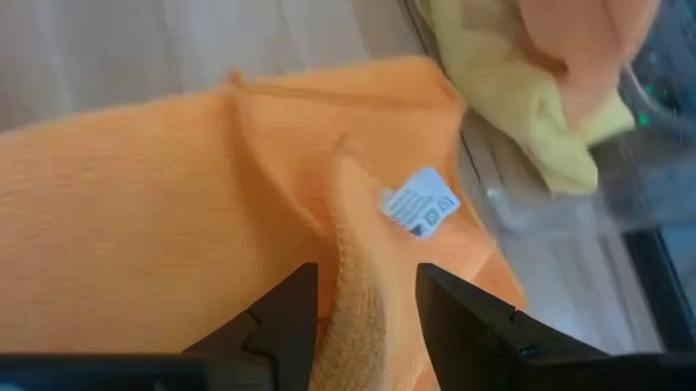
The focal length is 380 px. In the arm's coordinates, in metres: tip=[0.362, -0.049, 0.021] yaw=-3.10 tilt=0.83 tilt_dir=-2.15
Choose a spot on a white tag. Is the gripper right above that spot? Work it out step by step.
White tag: pixel (417, 200)
Going straight down, the gripper lands at: (367, 276)
Offset right in the image ≈ 0.021 m
Offset up in the image ≈ 0.027 m
Image right, in the arm's axes = (cos(yaw), sin(yaw)) = (cos(-3.10), sin(-3.10)) = (-0.999, -0.042)
Image up, in the arm's axes = (-sin(yaw), cos(yaw)) = (0.042, -0.999)
Move = offset right · image right + offset up · image up = 0.021 · (-0.999, -0.042) + 0.027 · (0.042, -0.999) = (-0.020, -0.028) m
Goal = tip + move = (0.362, -0.049) + (-0.020, -0.028) = (0.342, -0.077) m
Length of the move = √((-0.020)² + (-0.028)²) = 0.034 m
Lined up (within 0.02 m)? 0.034 ≥ 0.02, so no
